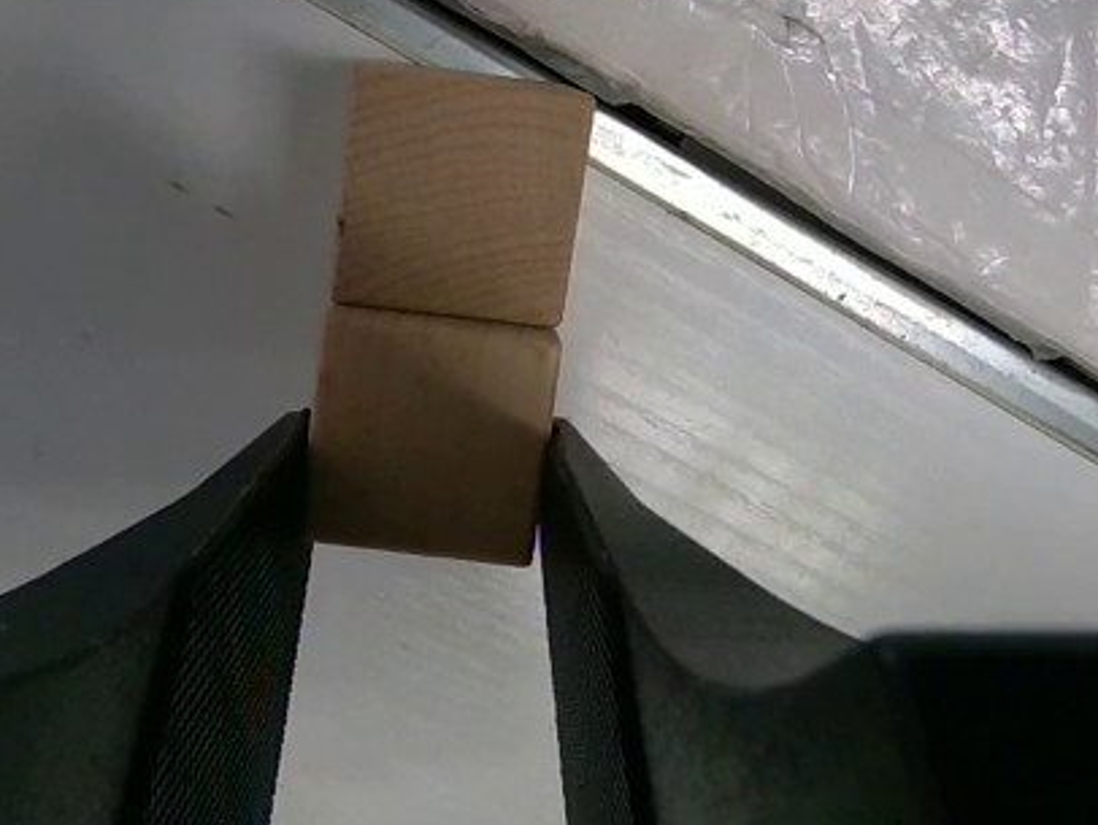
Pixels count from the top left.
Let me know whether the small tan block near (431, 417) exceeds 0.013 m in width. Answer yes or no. yes
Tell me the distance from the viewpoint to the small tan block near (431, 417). 0.13 m
